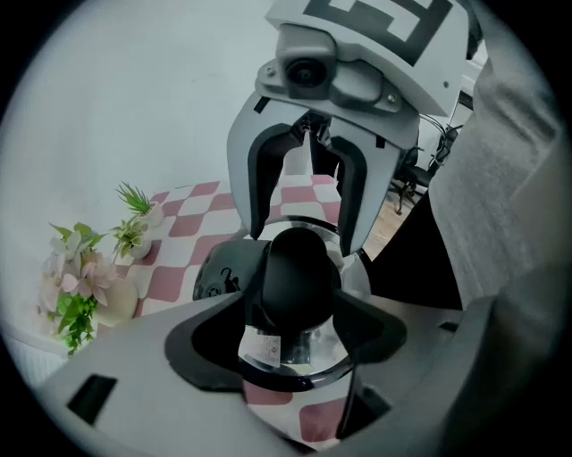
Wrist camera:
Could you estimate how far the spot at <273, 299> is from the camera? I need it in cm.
Its depth is about 7.8 cm.
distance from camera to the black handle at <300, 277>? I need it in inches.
Its depth is about 3.4 in.
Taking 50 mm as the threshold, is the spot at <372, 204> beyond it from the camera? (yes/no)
yes
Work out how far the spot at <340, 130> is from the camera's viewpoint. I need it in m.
Somewhere near 0.082 m.
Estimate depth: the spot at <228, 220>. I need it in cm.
Estimated at 26.5 cm.
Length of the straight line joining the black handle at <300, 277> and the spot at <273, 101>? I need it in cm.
13.0 cm or so.
